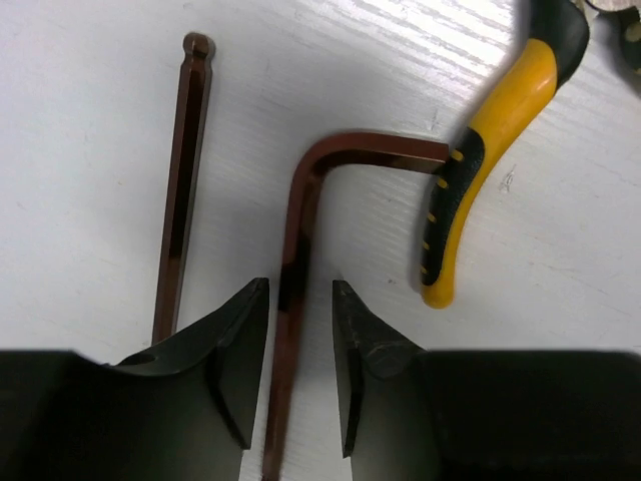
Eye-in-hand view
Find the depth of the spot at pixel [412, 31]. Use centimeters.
11.3cm.

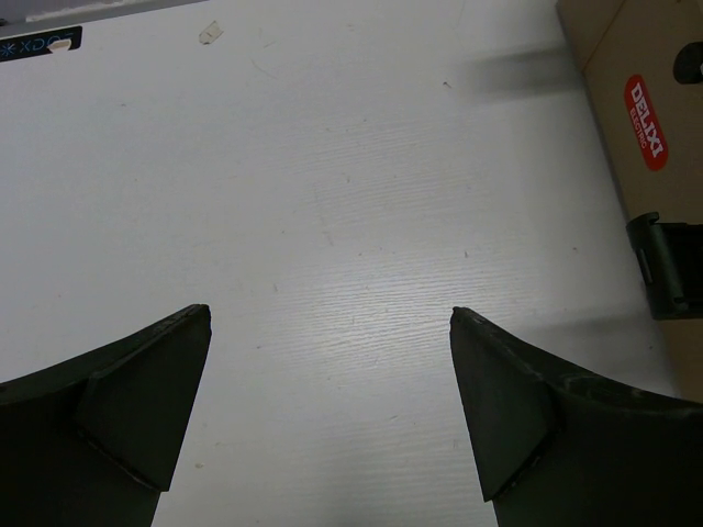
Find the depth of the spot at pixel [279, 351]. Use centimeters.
35.7cm.

